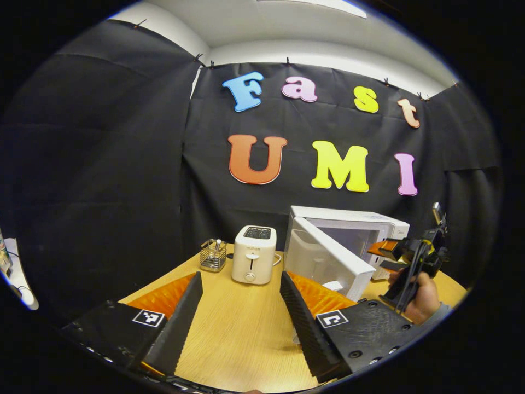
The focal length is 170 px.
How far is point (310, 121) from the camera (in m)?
0.830
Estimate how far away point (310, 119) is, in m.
0.830
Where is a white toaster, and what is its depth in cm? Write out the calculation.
Position in the image: (255, 239)
Opposite edges: (233, 252), (274, 257)
Apparent size = sqrt((274 - 233)**2 + (257 - 252)**2) = 41 px
True size ~ 11.4 cm
Depth = focal length * true size / apparent size = 170 * 11.4 / 41 = 47.3 cm
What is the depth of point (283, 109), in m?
0.846
